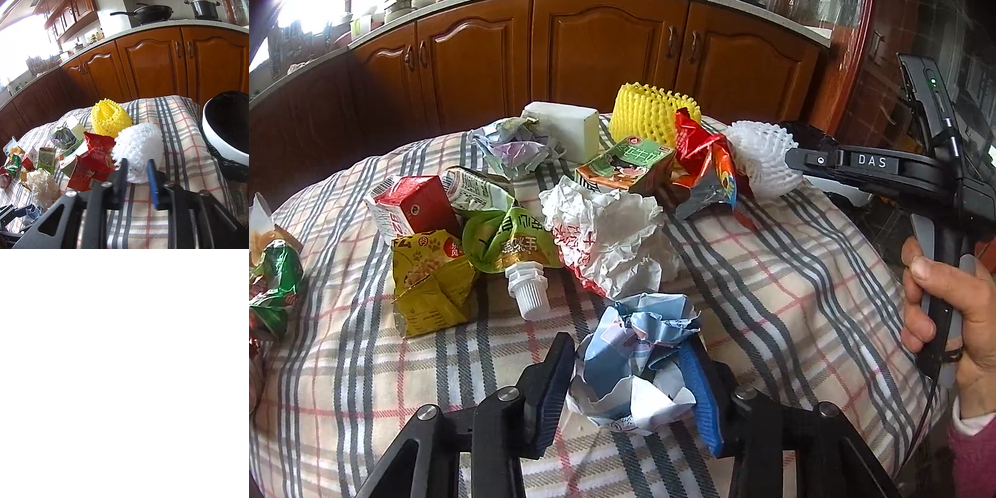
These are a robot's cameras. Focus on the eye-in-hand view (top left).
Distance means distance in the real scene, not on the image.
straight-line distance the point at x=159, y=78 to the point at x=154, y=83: 0.060 meters
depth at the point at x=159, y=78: 0.718 meters
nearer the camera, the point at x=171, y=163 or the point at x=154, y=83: The point at x=171, y=163
